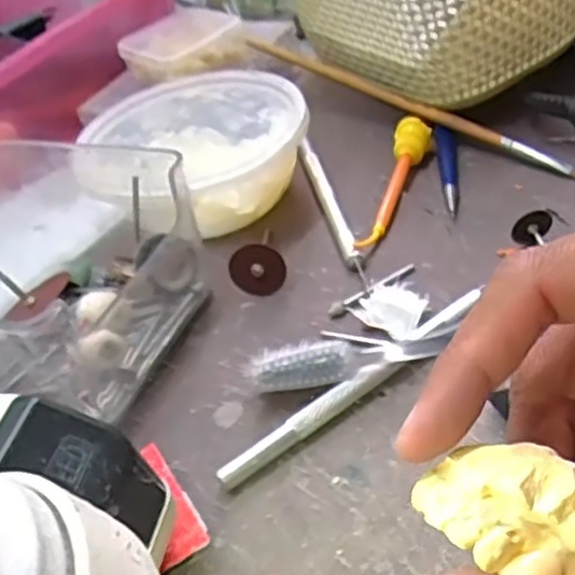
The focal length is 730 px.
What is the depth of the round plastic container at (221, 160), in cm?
33.6
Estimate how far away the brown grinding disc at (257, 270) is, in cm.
29.9
